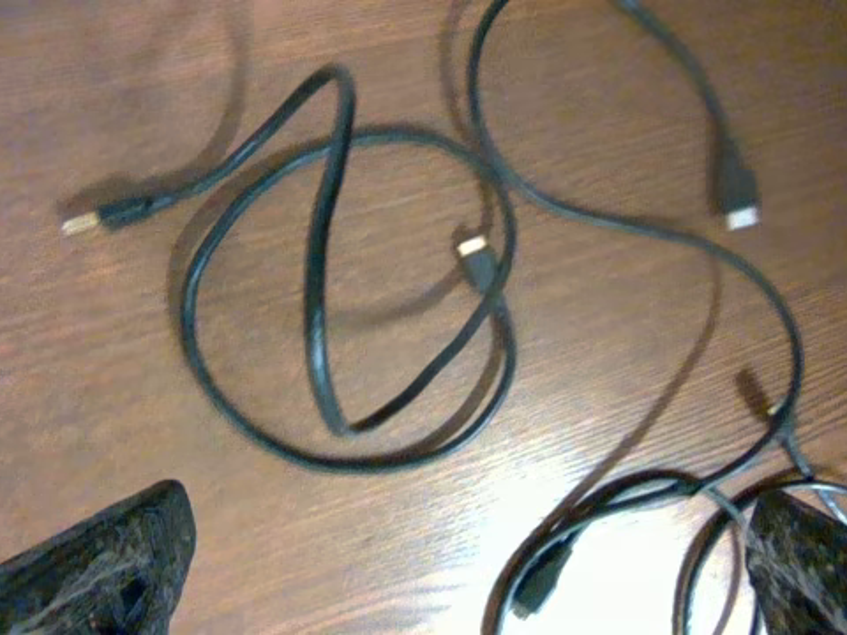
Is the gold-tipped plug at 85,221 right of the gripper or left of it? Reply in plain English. Measured against the claw, the gold-tipped plug at 85,221 lies left.
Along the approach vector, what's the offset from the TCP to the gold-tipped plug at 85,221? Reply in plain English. Looking down the gripper's axis, the fingertips are behind the gold-tipped plug at 85,221 by 16.2 centimeters.
